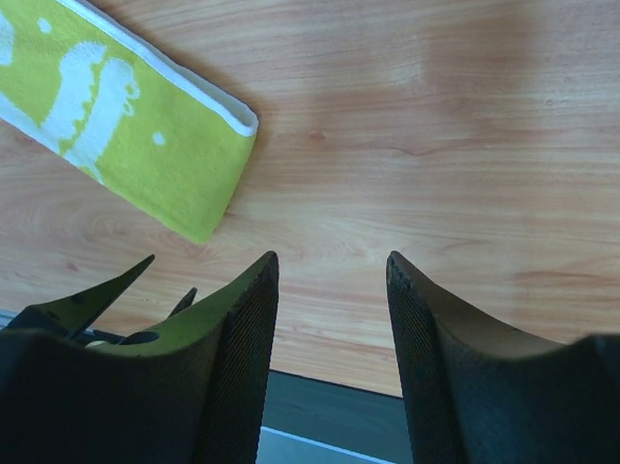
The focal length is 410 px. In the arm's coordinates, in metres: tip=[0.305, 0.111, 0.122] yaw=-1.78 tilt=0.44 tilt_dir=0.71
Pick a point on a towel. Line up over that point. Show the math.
Towel: at (88, 89)
Where the gripper would land: (401, 142)
Error right in the image ~ -0.211 m
Error up in the image ~ 0.011 m
Image right, in the arm's axes = (cos(yaw), sin(yaw)) = (cos(-1.78), sin(-1.78)) = (-0.208, -0.978)
Image up, in the arm's axes = (-sin(yaw), cos(yaw)) = (0.978, -0.208)
Move = error right * image right + error up * image up = -0.211 * (-0.208, -0.978) + 0.011 * (0.978, -0.208) = (0.055, 0.204) m
Goal = tip + move = (0.305, 0.111) + (0.055, 0.204) = (0.360, 0.315) m
Length of the move = sqrt(0.055**2 + 0.204**2) = 0.211 m
Already lined up (within 0.02 m)? 0.211 >= 0.02, so no
